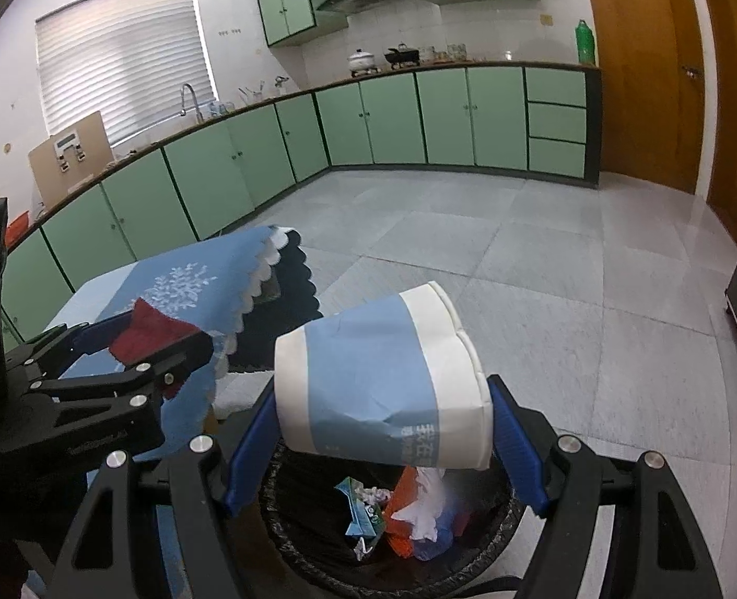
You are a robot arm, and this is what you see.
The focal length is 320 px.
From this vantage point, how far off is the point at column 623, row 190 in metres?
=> 1.45 m
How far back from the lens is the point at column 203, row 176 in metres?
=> 1.72 m
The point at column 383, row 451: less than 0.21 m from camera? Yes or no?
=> yes
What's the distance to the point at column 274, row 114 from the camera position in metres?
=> 2.00 m
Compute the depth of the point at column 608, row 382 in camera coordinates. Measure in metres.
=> 0.64 m
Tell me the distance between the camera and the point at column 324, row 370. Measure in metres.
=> 0.11 m
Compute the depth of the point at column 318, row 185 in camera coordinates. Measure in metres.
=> 2.36 m
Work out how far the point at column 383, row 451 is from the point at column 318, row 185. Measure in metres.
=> 2.48 m
